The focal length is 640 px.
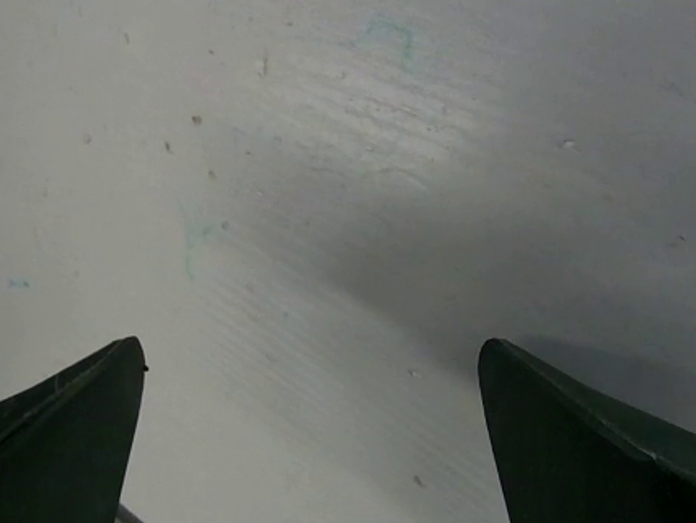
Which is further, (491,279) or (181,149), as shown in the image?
(181,149)

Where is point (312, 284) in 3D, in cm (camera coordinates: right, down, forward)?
(-1.0, 0.7, 18.3)

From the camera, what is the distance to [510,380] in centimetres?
12.8

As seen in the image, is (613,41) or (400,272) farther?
(400,272)

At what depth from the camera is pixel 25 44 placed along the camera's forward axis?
0.210 meters

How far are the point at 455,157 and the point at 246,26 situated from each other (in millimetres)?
65

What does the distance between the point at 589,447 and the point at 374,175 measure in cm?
9.0

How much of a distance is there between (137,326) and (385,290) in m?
0.107

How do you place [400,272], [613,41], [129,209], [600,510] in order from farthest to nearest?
[129,209] > [400,272] > [613,41] > [600,510]

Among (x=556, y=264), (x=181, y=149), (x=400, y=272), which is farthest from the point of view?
(x=181, y=149)

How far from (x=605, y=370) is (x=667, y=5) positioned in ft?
0.253

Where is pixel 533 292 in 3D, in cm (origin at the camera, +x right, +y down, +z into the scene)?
(4.3, 0.7, 15.1)

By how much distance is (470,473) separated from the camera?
0.584ft

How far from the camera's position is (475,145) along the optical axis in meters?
0.146

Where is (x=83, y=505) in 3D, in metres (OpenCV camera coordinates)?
(-0.046, 0.042, 0.108)

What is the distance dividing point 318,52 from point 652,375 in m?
0.108

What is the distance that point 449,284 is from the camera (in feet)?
0.530

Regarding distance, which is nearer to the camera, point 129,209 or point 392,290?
point 392,290

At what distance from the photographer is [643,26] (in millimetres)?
123

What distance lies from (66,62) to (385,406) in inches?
5.84

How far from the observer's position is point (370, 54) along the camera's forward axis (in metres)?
0.151

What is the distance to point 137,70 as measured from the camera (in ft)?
0.620

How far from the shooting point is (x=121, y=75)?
0.193 meters
